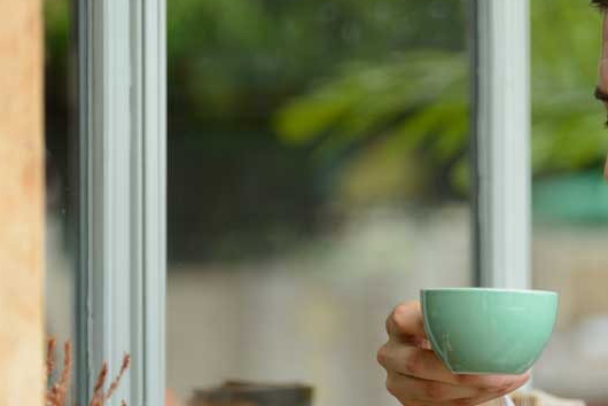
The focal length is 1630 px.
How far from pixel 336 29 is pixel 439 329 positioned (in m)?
4.18

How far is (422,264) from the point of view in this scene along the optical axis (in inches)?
202

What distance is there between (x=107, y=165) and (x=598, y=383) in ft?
9.40

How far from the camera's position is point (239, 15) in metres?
5.46

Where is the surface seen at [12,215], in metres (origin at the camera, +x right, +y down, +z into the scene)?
(-0.18, 0.01, 1.04)

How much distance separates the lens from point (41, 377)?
107 cm

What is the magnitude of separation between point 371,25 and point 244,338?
3.56ft

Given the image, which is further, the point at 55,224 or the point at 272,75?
the point at 272,75

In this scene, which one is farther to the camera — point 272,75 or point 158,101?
point 272,75

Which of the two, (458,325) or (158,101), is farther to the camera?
(158,101)

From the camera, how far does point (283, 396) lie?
205 cm

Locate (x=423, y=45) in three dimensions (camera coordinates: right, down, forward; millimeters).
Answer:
(366, -481, 5006)

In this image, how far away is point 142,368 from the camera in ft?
5.57

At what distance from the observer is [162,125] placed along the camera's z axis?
1.73 metres

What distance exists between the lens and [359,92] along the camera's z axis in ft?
17.3

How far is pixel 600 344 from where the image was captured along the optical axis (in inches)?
177

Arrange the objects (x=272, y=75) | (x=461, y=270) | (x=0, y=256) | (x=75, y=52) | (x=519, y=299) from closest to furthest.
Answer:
(x=0, y=256)
(x=519, y=299)
(x=75, y=52)
(x=461, y=270)
(x=272, y=75)

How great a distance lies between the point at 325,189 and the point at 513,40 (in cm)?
337

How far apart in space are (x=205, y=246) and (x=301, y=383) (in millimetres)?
3448

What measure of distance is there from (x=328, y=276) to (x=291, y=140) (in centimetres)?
52

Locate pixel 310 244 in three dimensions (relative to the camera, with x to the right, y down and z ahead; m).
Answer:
(0.02, 0.14, 5.52)

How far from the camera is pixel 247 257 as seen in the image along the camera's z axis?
5401 mm

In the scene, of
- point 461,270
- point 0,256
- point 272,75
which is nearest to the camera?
point 0,256
